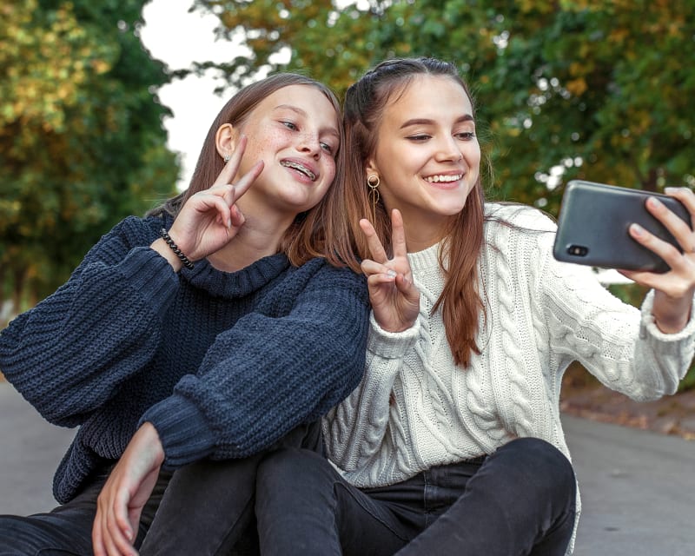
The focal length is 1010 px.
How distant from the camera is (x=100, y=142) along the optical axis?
20.6m

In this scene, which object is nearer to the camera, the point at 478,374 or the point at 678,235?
the point at 678,235

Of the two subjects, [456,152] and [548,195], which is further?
[548,195]

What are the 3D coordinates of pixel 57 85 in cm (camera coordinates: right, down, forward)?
(-473, -314, 1655)

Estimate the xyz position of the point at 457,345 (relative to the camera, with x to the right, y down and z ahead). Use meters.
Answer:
(0.32, 0.20, 2.96)

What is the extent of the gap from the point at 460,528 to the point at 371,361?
0.66 m

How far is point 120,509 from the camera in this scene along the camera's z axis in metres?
2.34

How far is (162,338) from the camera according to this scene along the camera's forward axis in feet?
9.91

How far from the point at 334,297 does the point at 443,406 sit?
49cm

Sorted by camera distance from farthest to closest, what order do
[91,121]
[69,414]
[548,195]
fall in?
[91,121]
[548,195]
[69,414]

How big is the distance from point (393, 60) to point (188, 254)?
3.48 feet

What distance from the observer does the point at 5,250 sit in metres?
21.3

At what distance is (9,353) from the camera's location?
8.85 feet

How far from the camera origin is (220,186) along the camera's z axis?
2957mm

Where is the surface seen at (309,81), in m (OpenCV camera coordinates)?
(-0.13, -0.66, 3.42)

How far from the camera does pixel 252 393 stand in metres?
2.43

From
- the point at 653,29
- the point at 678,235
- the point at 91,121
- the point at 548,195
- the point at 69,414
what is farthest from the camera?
the point at 91,121

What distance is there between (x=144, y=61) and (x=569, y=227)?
2135 cm

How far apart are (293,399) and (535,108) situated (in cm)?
783

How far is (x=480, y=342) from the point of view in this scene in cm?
297

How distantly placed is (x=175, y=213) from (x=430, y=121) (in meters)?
0.86

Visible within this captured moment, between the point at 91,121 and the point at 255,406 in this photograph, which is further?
the point at 91,121

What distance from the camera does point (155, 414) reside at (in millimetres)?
2354
